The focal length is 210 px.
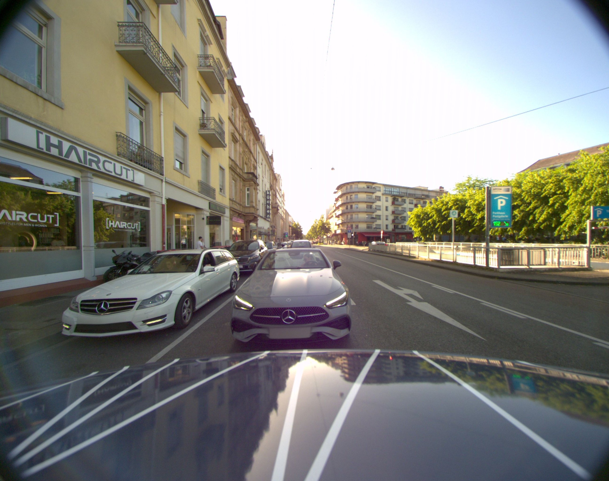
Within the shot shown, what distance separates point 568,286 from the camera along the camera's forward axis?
7262 mm

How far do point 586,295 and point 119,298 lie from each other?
11865 millimetres

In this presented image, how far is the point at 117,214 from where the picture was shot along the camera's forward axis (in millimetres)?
11086

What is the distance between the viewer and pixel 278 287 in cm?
351

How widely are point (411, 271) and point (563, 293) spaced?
208 inches

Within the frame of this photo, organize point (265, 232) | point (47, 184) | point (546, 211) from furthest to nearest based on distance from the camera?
point (265, 232) > point (546, 211) > point (47, 184)

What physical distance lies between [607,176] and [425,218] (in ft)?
62.6

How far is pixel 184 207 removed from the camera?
1358 cm

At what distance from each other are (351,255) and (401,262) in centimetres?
675

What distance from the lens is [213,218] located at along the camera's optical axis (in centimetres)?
1466

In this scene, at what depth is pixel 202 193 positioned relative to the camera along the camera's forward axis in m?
13.9

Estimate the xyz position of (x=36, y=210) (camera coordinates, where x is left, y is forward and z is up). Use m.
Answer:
(11.98, 9.51, 1.45)

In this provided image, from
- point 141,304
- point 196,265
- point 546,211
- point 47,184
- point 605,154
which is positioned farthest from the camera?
point 546,211

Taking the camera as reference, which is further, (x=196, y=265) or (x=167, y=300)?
(x=196, y=265)

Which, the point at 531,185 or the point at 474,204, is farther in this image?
the point at 474,204

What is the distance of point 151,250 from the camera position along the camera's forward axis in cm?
961

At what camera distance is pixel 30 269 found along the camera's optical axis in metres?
5.41

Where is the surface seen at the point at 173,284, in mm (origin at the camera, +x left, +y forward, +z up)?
(2632, 4251, -816)

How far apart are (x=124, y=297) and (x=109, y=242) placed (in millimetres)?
10494

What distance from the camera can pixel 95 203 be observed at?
7123 mm

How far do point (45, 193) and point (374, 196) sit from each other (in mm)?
64078

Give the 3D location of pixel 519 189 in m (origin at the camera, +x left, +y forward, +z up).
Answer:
(-19.13, 19.11, 4.78)

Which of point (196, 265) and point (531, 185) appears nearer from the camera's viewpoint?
point (196, 265)
